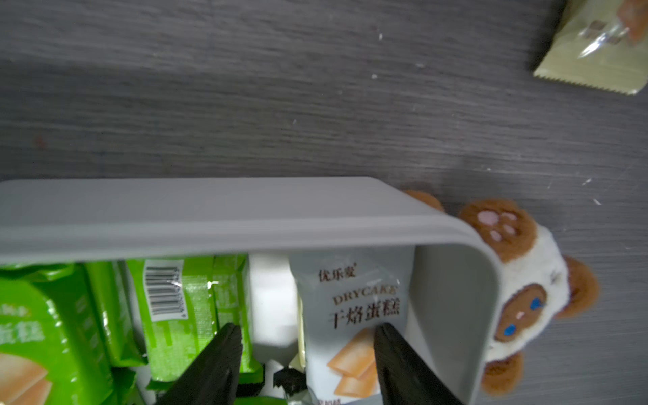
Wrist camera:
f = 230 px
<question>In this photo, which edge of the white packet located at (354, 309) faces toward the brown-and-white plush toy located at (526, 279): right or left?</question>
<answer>right</answer>
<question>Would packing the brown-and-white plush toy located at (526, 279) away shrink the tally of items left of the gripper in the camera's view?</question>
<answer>no</answer>
